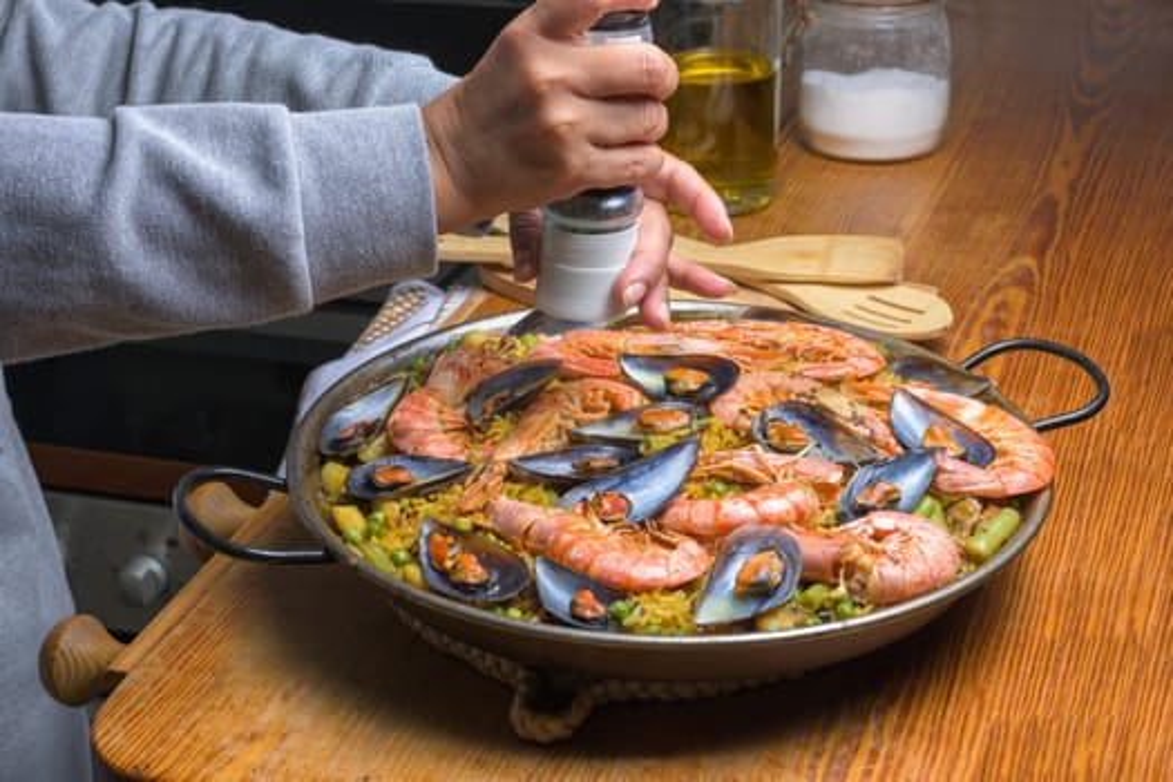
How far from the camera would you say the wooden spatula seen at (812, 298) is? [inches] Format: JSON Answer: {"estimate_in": 60.9}
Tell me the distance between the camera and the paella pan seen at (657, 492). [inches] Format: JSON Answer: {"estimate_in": 46.2}
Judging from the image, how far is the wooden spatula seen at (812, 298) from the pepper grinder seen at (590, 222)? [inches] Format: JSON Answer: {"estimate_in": 14.8}
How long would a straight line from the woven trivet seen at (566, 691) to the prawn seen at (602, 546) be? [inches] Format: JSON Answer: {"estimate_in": 2.9}
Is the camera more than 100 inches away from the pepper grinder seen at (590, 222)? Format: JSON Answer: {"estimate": false}
